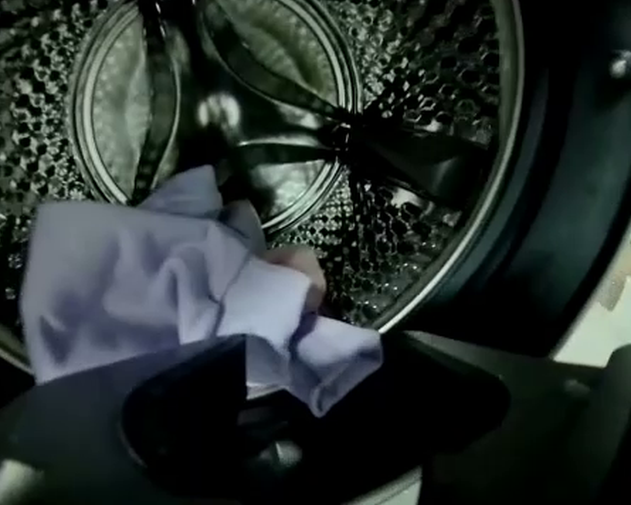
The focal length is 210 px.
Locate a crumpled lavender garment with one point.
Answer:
(135, 282)

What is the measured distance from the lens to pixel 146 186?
12.17 inches

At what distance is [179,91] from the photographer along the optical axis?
0.818 ft

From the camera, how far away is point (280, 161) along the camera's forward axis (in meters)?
0.384

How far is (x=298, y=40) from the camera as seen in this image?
10.50 inches

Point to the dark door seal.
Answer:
(572, 148)

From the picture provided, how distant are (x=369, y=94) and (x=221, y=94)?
263 millimetres

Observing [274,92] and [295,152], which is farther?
[295,152]

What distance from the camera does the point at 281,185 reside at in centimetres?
41.2

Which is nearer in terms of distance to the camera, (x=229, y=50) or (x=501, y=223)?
(x=501, y=223)

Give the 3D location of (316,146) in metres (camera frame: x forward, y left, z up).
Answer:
(0.391, -0.002, 0.208)

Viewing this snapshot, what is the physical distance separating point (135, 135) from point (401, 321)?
0.447m

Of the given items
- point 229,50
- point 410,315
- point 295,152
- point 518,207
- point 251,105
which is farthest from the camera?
point 295,152

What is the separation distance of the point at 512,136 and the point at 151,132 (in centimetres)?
44.9

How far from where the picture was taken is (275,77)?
28.5 centimetres

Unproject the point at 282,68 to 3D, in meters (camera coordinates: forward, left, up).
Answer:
(0.280, 0.057, 0.304)

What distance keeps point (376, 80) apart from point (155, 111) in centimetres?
36.8

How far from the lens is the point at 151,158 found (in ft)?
0.949

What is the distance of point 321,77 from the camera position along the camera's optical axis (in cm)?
32.3
